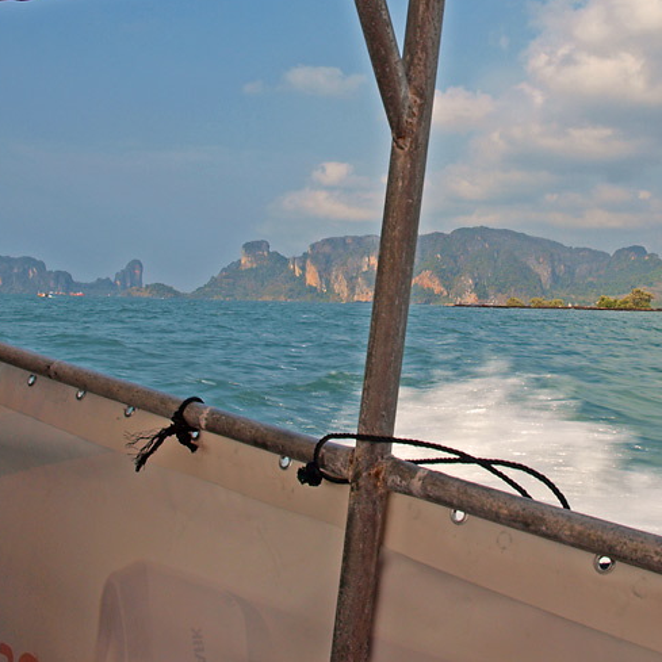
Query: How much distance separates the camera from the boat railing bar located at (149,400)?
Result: That's 1.164 m.
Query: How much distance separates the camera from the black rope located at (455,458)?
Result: That's 0.982 m.
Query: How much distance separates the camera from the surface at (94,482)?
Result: That's 1.199 m.
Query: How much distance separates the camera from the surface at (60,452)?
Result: That's 1.239 m.
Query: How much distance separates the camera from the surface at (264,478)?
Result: That's 1.060 m.
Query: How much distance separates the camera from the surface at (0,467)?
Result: That's 1.306 m.
